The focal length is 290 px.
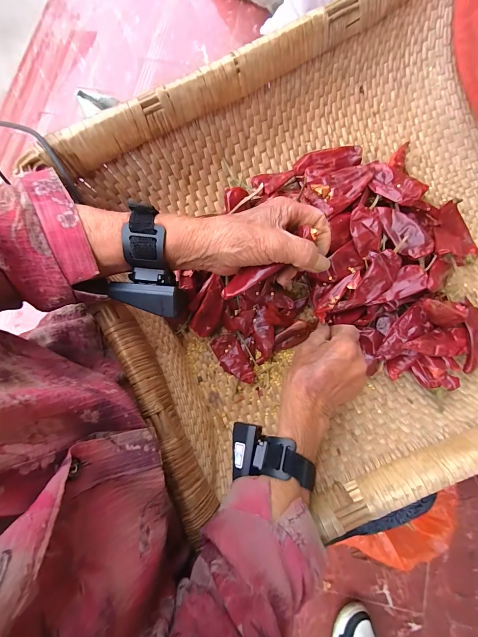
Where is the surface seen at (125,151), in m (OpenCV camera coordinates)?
(-0.127, -0.188, 0.328)

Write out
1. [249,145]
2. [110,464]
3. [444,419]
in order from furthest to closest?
[249,145]
[444,419]
[110,464]

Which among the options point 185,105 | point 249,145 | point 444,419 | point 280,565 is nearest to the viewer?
point 280,565

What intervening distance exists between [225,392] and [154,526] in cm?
19.2

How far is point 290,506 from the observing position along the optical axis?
0.853 ft

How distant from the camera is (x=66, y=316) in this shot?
375 mm

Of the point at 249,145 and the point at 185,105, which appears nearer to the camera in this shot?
the point at 185,105

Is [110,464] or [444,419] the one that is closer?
[110,464]

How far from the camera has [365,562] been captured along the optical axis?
2.511 feet

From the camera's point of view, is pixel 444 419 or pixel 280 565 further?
pixel 444 419

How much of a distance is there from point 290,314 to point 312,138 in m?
0.24

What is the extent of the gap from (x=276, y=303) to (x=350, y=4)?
33.2 cm

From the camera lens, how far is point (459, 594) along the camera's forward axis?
2.559ft

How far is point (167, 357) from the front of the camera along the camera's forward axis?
36.4cm

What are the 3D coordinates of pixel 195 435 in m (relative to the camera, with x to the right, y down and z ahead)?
(-0.052, 0.139, 0.346)

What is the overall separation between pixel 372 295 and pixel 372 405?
0.15 m

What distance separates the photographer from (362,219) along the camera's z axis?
34.3 cm

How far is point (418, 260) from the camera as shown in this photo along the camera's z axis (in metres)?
0.34

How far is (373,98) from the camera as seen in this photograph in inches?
15.34

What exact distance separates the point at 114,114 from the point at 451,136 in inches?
16.45

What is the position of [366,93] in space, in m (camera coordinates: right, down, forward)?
(0.169, -0.297, 0.386)

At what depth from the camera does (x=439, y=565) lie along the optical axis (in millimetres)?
776

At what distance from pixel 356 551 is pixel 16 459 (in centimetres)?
92.0
